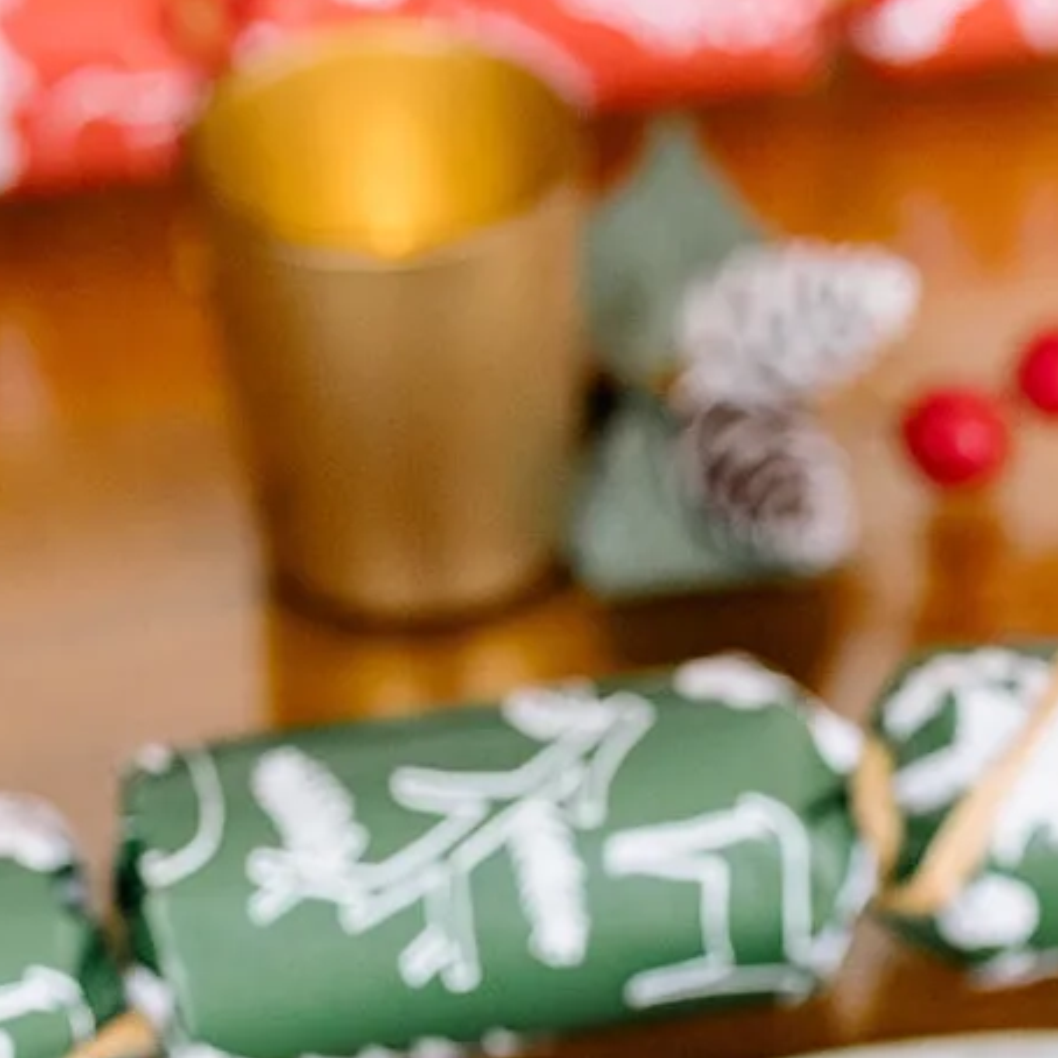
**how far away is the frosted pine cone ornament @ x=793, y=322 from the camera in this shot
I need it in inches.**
It's about 30.6 inches away.

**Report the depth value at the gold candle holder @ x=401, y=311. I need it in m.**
I'd say 0.738 meters.

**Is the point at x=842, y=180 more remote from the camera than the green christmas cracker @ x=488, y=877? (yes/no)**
yes

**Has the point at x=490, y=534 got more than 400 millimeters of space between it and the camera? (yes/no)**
yes

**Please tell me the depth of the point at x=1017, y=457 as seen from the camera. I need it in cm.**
81.4 centimeters, roughly.

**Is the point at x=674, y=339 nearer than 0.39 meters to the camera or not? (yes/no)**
no

